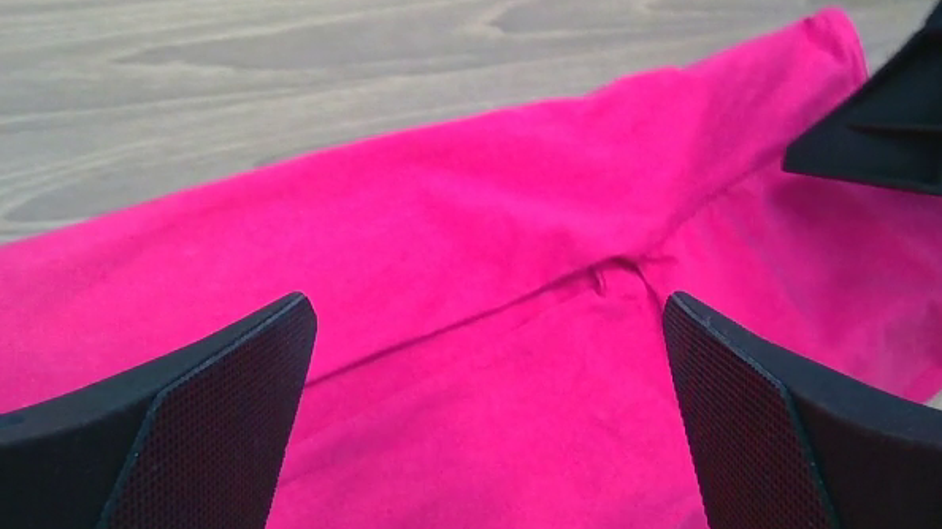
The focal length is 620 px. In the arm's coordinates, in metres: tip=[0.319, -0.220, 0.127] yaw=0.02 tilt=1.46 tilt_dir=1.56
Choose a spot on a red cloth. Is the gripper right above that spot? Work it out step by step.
Red cloth: at (487, 452)
Where the gripper would land: (436, 427)
Error right in the picture: about 0.020 m
Error up in the picture: about -0.008 m
Picture right, in the arm's axes = (cos(yaw), sin(yaw)) = (cos(0.02), sin(0.02)) = (1.000, 0.020)
Picture up, in the arm's axes = (-sin(yaw), cos(yaw)) = (-0.020, 1.000)
Move = error right * picture right + error up * picture up = 0.020 * (1.000, 0.020) + (-0.008) * (-0.020, 1.000) = (0.020, -0.008) m
Target = tip + move = (0.319, -0.220) + (0.020, -0.008) = (0.339, -0.228) m
Distance to move = sqrt(0.020^2 + (-0.008)^2) = 0.022 m
Lined up (within 0.02 m)? 0.022 >= 0.02, so no
